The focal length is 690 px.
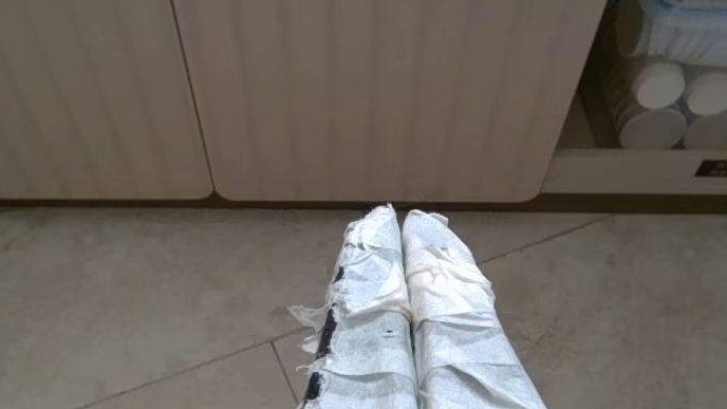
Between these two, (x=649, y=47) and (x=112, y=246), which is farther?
(x=112, y=246)

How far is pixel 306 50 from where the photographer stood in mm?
743

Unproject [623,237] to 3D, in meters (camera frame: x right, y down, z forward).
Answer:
(0.362, 0.048, 0.968)

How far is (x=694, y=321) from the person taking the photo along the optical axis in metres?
0.88

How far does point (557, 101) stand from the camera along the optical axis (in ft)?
2.63

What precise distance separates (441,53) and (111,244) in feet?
1.69

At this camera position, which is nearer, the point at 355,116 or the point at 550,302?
the point at 355,116

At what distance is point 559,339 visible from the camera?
85.8 centimetres

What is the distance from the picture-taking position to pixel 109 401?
30.91 inches

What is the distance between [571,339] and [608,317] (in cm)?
6.3

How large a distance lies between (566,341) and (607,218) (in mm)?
220

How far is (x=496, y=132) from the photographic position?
33.07 inches

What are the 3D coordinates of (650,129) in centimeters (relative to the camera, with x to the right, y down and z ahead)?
(37.2, -9.5, 91.9)

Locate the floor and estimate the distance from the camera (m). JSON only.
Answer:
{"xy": [35, 332], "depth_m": 0.844}

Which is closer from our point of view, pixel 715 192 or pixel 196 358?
pixel 196 358

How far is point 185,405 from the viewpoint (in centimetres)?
78.7

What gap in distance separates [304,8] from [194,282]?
393 millimetres

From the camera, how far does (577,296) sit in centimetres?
90.2
